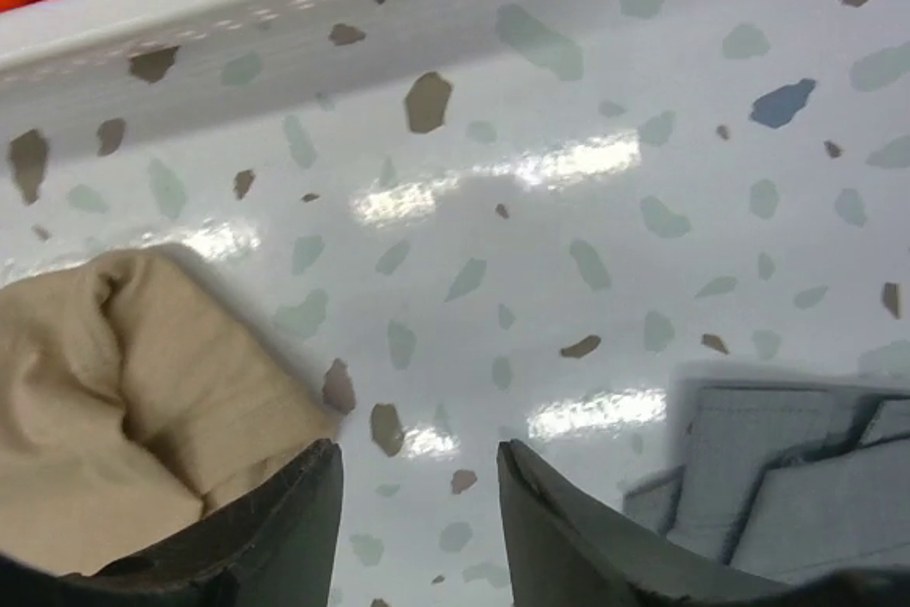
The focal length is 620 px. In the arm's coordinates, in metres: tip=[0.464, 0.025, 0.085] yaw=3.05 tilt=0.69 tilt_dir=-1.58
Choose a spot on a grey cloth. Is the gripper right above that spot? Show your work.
Grey cloth: at (832, 514)
Where the gripper would land: (433, 390)
Gap right in the picture ≈ 0.134 m
Gap up in the picture ≈ -0.037 m
Picture right, in the arm's axes = (cos(yaw), sin(yaw)) = (cos(3.05), sin(3.05)) = (-0.996, 0.091)
Picture up, in the arm's axes = (-sin(yaw), cos(yaw)) = (-0.091, -0.996)
Move = gap right × picture right + gap up × picture up = 0.134 × (-0.996, 0.091) + (-0.037) × (-0.091, -0.996) = (-0.130, 0.049) m
Target = tip + move = (0.464, 0.025) + (-0.130, 0.049) = (0.334, 0.074) m
Distance to move = √((-0.130)² + 0.049²) = 0.139 m
Lined up (within 0.02 m)? 0.139 ≥ 0.02, so no
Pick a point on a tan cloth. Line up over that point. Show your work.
Tan cloth: at (100, 408)
Where the gripper would land: (433, 390)
Gap right in the picture ≈ -0.111 m
Gap up in the picture ≈ -0.003 m
Picture right, in the arm's axes = (cos(yaw), sin(yaw)) = (cos(3.05), sin(3.05)) = (-0.996, 0.091)
Picture up, in the arm's axes = (-sin(yaw), cos(yaw)) = (-0.091, -0.996)
Move = gap right × picture right + gap up × picture up = -0.111 × (-0.996, 0.091) + (-0.003) × (-0.091, -0.996) = (0.111, -0.007) m
Target = tip + move = (0.464, 0.025) + (0.111, -0.007) = (0.575, 0.018) m
Distance to move = √(0.111² + (-0.007)²) = 0.111 m
Lined up to begin with (within 0.02 m)? 0.111 ≥ 0.02, so no
